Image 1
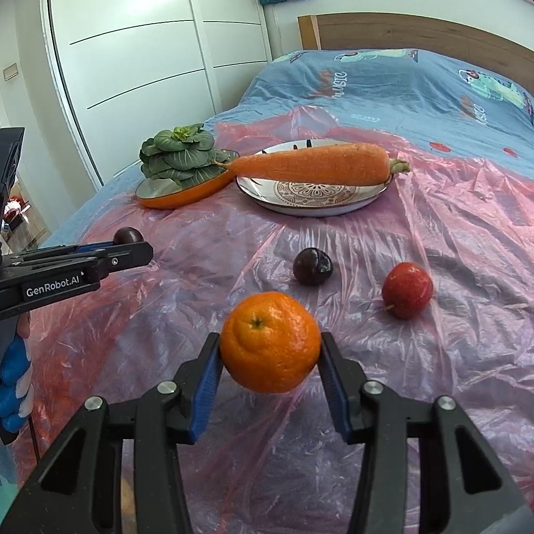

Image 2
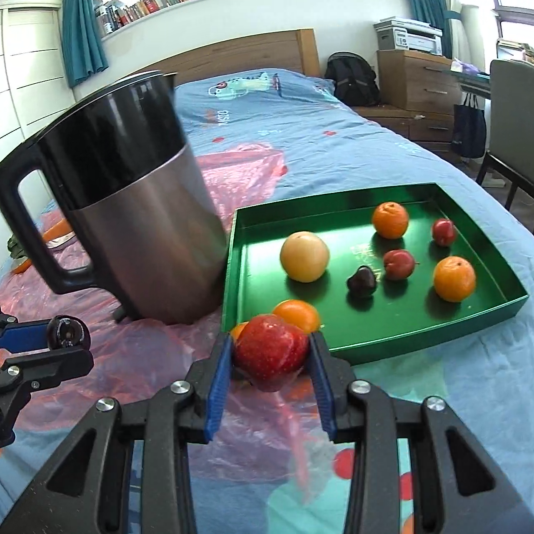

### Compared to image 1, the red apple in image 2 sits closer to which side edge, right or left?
Left.

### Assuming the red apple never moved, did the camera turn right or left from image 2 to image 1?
Left.

